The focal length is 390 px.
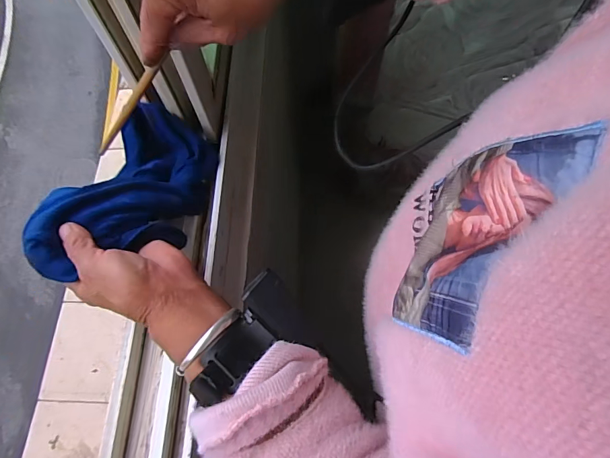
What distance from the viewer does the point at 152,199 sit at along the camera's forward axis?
364 mm

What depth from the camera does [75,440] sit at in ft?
1.236

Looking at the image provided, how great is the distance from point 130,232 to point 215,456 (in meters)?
0.189

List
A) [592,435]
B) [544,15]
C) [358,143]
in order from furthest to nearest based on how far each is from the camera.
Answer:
1. [358,143]
2. [544,15]
3. [592,435]

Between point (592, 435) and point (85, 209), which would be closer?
point (592, 435)

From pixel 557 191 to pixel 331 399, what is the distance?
197 millimetres

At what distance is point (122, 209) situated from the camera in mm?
338

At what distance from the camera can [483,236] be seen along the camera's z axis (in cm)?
18.7

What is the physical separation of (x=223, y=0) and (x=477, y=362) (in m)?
0.223

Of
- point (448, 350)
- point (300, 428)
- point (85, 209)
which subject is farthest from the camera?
point (85, 209)

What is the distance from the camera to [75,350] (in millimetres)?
406

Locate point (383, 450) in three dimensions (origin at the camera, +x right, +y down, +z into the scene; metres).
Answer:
(0.052, 0.146, 0.256)

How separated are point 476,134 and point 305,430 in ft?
0.709

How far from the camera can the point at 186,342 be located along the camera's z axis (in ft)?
0.898

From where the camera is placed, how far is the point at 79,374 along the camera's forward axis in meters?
0.399

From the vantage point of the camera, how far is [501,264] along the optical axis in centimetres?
14.2

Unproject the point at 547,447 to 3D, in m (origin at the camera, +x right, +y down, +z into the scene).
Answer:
(0.068, 0.061, 0.108)

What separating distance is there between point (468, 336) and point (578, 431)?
4.5cm

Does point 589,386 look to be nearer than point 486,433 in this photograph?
Yes

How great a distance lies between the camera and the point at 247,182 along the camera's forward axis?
498mm

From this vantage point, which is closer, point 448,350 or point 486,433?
point 486,433

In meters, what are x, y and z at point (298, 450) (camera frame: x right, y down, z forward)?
(-0.004, 0.138, 0.242)

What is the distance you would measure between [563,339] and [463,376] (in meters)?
0.040
